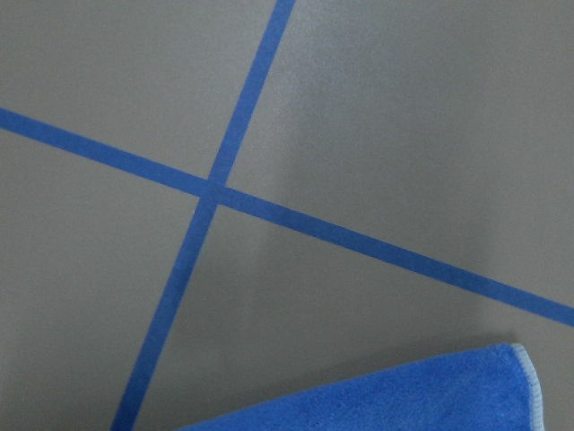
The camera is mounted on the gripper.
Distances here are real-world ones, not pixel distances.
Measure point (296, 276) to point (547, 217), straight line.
about 0.147 meters
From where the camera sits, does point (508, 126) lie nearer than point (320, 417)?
no
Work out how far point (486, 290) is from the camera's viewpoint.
about 0.227 meters
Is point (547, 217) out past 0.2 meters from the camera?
yes
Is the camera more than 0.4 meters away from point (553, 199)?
no
